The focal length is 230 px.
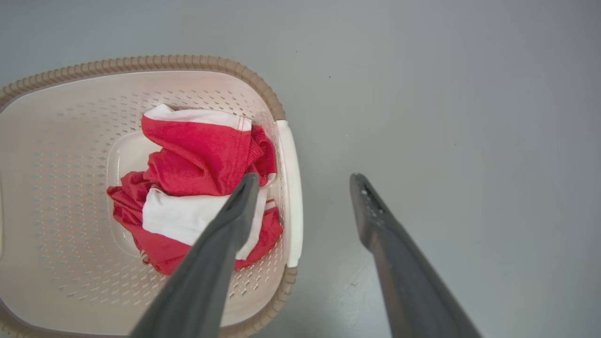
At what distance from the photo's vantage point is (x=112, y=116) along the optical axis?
289 mm

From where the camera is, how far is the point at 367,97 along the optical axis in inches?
13.90

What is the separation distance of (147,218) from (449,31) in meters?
0.50

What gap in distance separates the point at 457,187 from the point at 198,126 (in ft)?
1.24

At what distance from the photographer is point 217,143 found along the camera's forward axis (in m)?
0.29

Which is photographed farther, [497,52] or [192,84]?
[497,52]

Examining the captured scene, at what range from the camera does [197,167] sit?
0.924 ft

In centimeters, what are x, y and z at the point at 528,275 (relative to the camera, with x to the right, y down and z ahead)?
(34.9, 16.6, 32.3)

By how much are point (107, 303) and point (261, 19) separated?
1.401 ft

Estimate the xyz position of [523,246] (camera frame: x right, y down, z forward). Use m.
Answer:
(0.342, 0.122, 0.328)

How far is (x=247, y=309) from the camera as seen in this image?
0.21m

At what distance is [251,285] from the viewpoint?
0.790 ft

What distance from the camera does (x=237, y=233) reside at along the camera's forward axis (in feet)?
0.28

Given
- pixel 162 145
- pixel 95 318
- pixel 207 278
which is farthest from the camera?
pixel 162 145

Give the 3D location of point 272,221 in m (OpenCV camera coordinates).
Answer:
(-0.032, 0.072, 0.299)

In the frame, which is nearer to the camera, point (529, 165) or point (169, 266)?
point (169, 266)

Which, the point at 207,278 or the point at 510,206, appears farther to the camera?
the point at 510,206

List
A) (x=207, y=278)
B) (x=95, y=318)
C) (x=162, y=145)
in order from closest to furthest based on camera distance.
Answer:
1. (x=207, y=278)
2. (x=95, y=318)
3. (x=162, y=145)

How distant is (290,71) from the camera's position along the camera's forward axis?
0.36 m

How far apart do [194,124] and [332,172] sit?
202 millimetres

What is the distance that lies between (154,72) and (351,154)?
263 mm

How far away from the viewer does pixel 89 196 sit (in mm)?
314

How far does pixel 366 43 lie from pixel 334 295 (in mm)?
383
